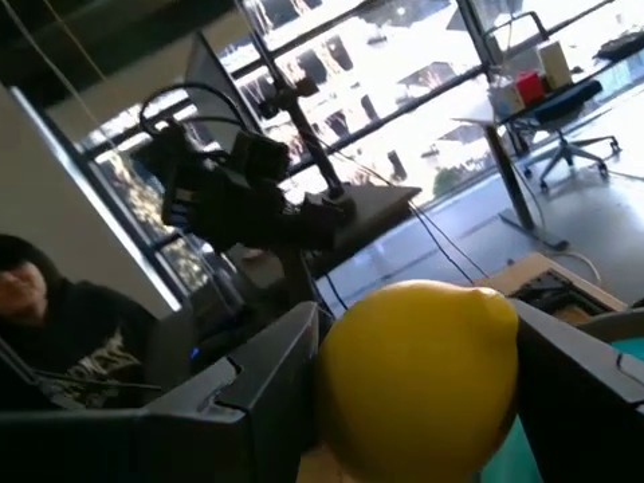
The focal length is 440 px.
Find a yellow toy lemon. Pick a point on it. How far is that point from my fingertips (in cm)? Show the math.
Where the fingertips would meet: pixel (415, 316), depth ≈ 10.9 cm
Yellow toy lemon: pixel (416, 357), depth ≈ 7.9 cm
Ahead = object depth − fingertip depth = 7.9 − 10.9 = -3.0 cm
Right of the fingertips ≈ -0.3 cm
Down from the fingertips ≈ 0.2 cm
Total distance = √(ahead² + right² + down²) = √((-3.0)² + (-0.3)² + 0.2²) = 3.0 cm
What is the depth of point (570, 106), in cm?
274.2
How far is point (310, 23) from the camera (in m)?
3.41
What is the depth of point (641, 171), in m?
2.75
